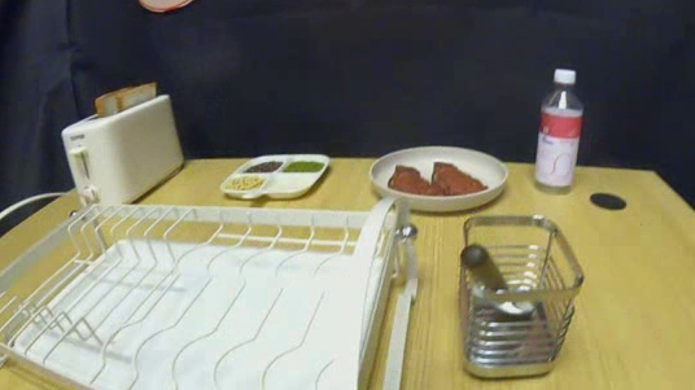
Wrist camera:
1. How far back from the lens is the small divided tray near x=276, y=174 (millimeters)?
Close to 632 millimeters.
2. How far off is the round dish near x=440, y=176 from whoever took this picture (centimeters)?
Depth: 56.2 centimeters.
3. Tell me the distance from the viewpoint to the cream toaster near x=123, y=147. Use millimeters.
It's about 578 millimeters away.
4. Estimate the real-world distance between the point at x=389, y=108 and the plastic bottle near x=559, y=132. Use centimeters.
About 31.5 centimeters apart.
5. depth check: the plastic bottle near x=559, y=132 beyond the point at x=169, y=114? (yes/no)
No
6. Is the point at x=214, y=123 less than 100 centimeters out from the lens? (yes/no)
Yes
